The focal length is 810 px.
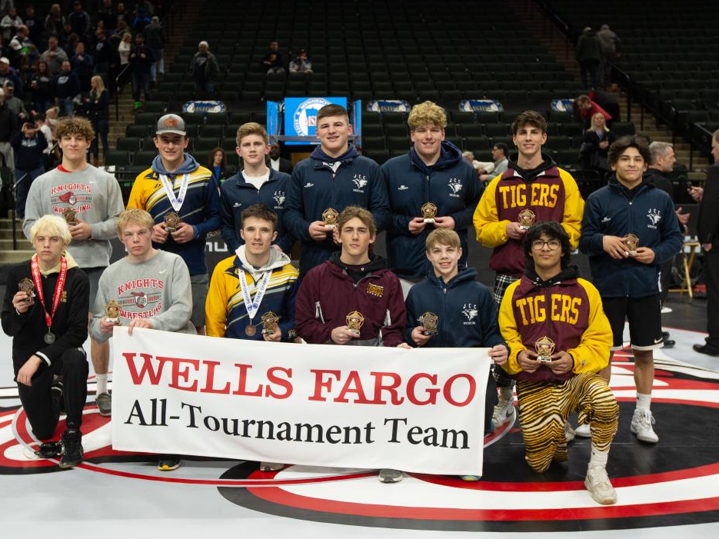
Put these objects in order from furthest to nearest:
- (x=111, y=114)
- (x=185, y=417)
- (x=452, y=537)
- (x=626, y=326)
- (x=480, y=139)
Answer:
(x=111, y=114)
(x=480, y=139)
(x=626, y=326)
(x=185, y=417)
(x=452, y=537)

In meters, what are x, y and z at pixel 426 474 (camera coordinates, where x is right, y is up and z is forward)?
(0.35, -1.09, 4.35)

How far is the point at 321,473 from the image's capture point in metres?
4.36

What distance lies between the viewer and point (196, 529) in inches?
144

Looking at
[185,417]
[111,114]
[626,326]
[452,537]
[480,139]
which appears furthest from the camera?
[111,114]

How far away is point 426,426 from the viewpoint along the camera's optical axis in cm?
422

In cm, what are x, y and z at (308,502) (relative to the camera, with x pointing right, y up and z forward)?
(-25, -113, 396)

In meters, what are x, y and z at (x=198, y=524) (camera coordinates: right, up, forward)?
(-0.73, -1.16, 3.70)

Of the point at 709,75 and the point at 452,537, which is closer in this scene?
the point at 452,537

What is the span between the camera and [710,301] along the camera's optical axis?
721 centimetres

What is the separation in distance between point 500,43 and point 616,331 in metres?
16.0

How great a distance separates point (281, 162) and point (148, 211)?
19.3ft

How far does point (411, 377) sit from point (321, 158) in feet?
5.17

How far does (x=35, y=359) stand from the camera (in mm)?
4404

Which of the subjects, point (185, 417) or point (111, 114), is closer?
point (185, 417)

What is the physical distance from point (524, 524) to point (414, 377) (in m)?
0.89

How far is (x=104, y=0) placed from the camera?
18.6 meters

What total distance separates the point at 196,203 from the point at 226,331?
103cm

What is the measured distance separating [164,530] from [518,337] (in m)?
2.08

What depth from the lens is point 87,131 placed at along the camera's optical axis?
5.19m

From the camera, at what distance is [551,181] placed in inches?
195

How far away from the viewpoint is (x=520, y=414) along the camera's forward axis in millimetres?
4446

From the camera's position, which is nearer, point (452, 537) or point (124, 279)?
point (452, 537)
